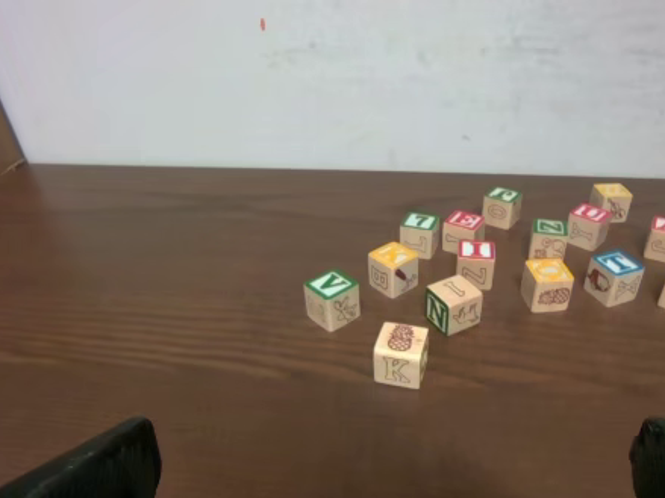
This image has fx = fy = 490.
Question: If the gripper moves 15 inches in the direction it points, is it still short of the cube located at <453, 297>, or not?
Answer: no

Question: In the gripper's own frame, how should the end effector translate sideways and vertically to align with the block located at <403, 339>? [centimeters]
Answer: To line the gripper up with the block located at <403, 339> in its own frame, it should move 0.8 centimeters to the right and 10.5 centimeters down.

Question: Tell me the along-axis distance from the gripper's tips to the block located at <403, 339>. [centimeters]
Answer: To be level with the block located at <403, 339>, the gripper must still advance 19.4 centimeters.

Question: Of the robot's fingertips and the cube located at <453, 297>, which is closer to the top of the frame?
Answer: The cube located at <453, 297> is nearer the top of the frame than the robot's fingertips.

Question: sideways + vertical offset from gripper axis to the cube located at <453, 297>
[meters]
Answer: The sideways and vertical offset from the gripper's axis to the cube located at <453, 297> is 0.044 meters to the right and 0.098 meters down.

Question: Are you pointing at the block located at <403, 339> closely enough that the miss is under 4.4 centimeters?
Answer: no

